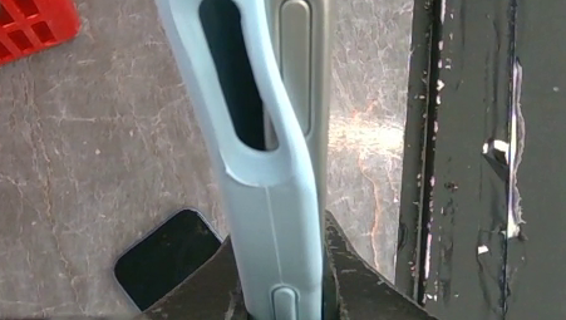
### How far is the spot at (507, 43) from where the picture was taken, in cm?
42.3 centimeters.

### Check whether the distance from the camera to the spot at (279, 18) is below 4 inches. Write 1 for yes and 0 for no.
1

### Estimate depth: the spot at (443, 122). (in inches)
16.1 inches.

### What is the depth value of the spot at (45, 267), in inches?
14.4 inches.

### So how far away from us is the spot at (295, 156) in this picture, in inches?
2.5 inches.

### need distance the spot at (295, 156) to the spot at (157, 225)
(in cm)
32.9 centimeters.

